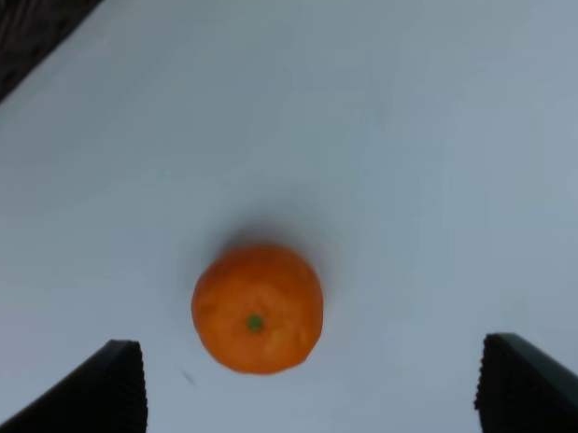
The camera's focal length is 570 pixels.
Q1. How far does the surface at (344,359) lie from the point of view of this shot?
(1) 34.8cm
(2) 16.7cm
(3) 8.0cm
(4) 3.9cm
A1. (1) 34.8cm

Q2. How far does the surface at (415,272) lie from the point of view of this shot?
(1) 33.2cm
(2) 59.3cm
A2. (1) 33.2cm

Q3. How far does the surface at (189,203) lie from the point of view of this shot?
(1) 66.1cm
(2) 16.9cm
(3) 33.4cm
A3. (3) 33.4cm

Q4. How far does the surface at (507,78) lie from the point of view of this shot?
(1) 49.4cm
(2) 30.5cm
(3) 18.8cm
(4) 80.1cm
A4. (2) 30.5cm

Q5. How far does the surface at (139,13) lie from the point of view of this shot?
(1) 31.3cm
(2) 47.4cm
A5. (1) 31.3cm

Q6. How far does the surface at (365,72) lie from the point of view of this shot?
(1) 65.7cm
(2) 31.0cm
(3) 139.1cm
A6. (2) 31.0cm

